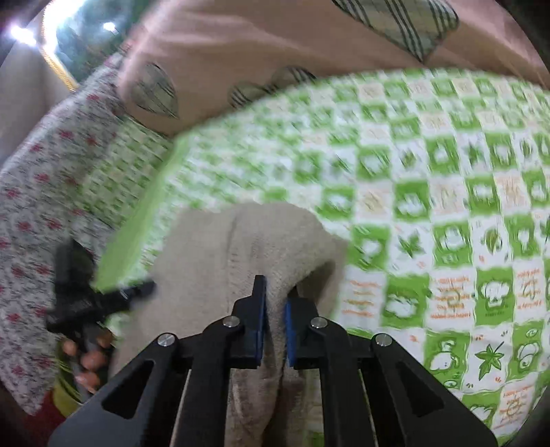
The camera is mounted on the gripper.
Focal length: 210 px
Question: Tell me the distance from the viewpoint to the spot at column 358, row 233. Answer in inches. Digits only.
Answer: 7.4

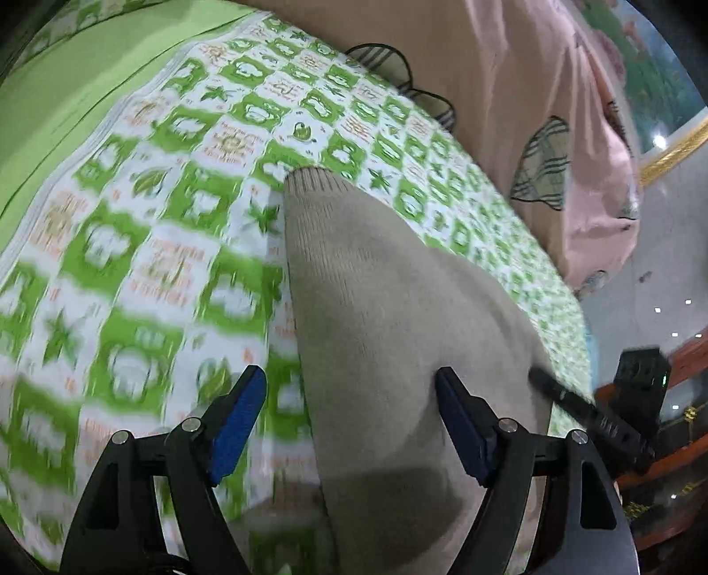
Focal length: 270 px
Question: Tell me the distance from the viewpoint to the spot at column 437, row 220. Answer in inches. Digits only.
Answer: 10.8

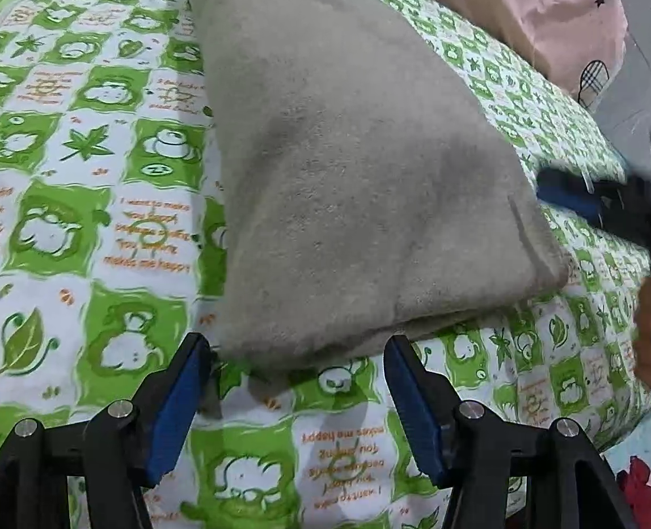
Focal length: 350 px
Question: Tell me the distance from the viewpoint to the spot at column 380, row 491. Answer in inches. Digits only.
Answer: 4.7

